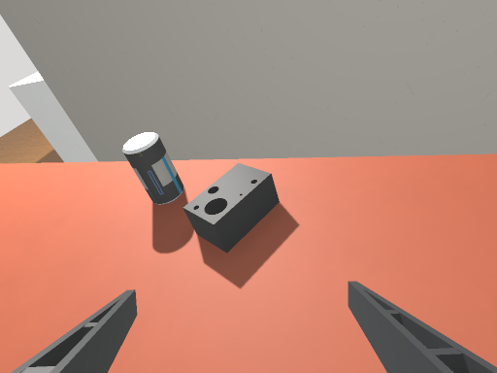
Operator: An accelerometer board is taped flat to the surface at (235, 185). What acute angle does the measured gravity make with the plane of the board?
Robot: Roughly 90°
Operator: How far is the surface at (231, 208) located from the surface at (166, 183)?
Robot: Roughly 18 cm
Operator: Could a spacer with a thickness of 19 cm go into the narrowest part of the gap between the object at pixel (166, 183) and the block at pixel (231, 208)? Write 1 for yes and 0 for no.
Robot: 0
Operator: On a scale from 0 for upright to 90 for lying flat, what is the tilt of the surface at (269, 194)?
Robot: Roughly 0°
